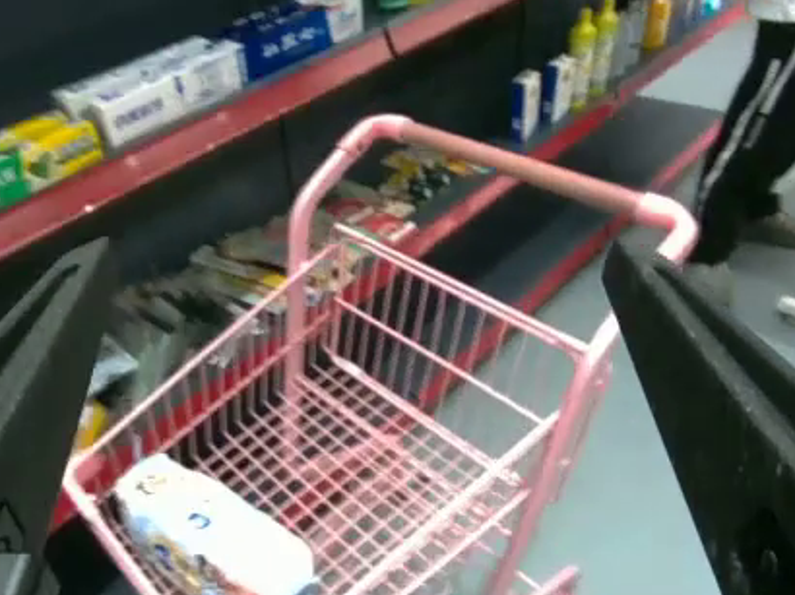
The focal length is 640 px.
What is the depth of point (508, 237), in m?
1.71
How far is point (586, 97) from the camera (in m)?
1.48
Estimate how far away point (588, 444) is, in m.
1.36
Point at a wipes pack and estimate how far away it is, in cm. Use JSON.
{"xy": [239, 563], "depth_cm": 56.5}
